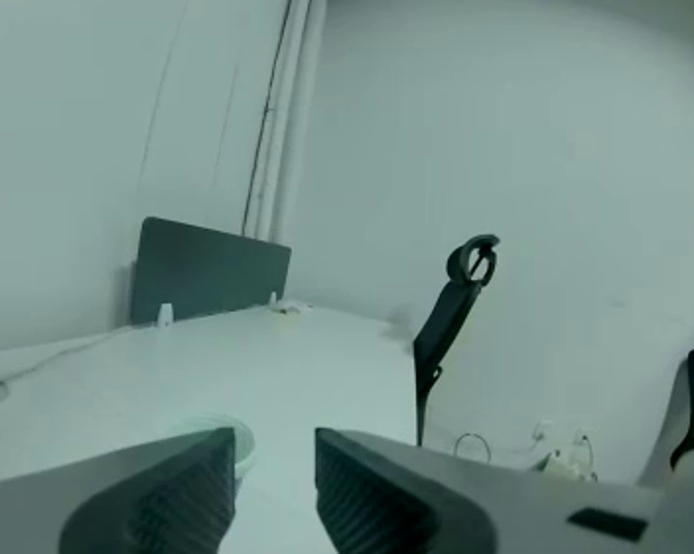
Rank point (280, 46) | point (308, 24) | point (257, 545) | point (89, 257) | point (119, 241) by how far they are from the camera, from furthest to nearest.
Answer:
point (308, 24) → point (280, 46) → point (119, 241) → point (89, 257) → point (257, 545)

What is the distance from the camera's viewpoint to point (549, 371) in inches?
53.07

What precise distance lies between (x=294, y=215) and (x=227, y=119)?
0.61 metres

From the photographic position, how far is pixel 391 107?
4.581ft

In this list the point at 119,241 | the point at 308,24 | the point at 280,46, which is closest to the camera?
the point at 119,241

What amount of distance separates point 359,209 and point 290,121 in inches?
20.96

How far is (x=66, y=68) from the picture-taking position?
0.33 m

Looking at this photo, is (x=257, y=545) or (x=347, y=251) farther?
(x=347, y=251)

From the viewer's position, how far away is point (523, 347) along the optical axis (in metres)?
1.36

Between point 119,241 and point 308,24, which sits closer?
point 119,241

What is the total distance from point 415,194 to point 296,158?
572 millimetres

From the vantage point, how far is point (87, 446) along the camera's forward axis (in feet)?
0.65

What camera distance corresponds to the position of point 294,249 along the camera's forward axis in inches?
56.87

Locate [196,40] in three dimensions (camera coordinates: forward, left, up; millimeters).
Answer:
(649, 391, 687)

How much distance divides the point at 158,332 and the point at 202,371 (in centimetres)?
20.4

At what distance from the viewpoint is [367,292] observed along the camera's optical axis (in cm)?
143.7

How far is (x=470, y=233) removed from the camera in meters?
1.38

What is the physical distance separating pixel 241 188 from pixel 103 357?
2.732ft

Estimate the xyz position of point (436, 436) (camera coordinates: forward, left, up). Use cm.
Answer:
(143.2, -48.3, -80.4)

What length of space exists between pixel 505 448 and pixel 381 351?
1128mm

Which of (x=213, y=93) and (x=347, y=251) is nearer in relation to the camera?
(x=213, y=93)

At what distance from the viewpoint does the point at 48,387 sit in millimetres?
247

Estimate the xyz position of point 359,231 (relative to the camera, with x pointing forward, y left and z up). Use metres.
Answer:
(1.426, -0.063, 0.215)
